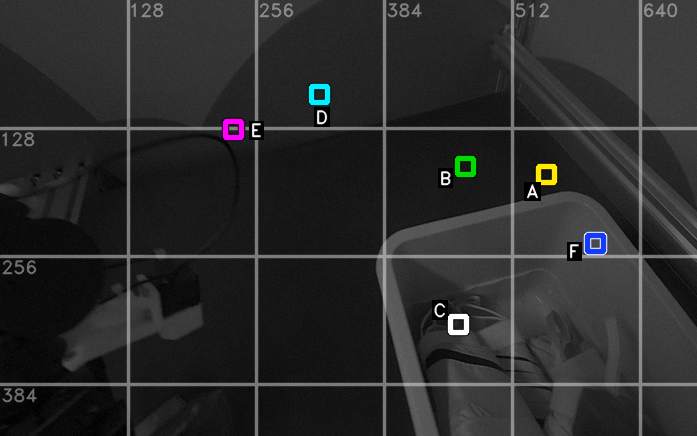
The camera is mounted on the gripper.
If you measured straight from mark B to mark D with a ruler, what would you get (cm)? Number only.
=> 25.0
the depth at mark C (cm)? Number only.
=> 35.5
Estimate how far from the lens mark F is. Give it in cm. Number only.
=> 32.3
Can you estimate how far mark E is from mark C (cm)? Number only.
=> 44.0
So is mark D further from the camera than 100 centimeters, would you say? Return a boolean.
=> false
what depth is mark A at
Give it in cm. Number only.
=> 54.6
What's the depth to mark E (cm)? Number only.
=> 60.7
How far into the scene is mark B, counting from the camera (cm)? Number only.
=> 57.5
